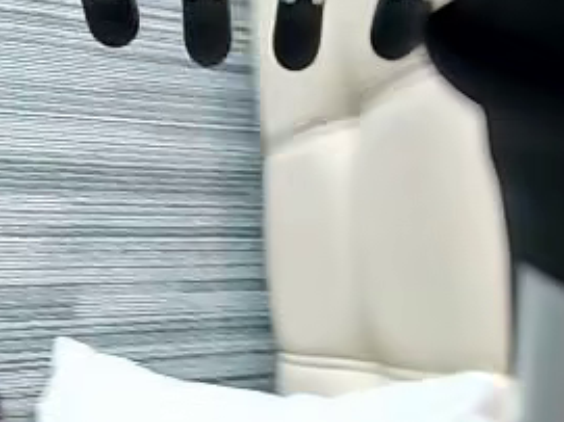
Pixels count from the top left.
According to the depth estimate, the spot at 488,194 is 0.387 metres from the camera.
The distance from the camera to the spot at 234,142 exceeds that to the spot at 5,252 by 0.099 metres.
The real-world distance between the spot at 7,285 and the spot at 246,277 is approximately 0.225 metres.
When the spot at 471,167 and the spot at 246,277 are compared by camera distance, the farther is the spot at 246,277.
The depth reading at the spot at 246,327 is 0.685 metres.
